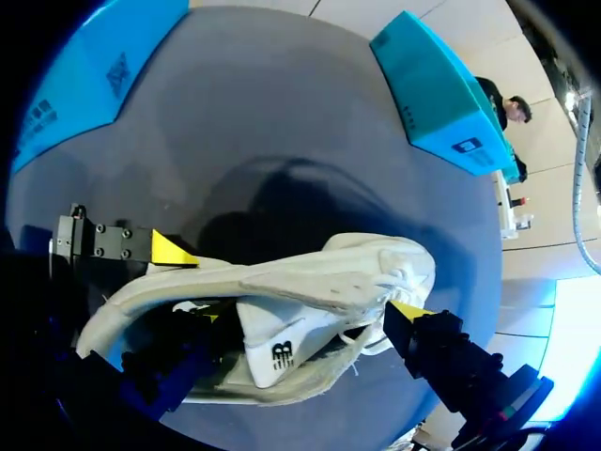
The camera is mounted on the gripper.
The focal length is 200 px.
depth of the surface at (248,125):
17 cm
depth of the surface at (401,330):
8 cm
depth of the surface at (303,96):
20 cm
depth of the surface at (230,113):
16 cm
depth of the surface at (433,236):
28 cm
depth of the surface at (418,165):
28 cm
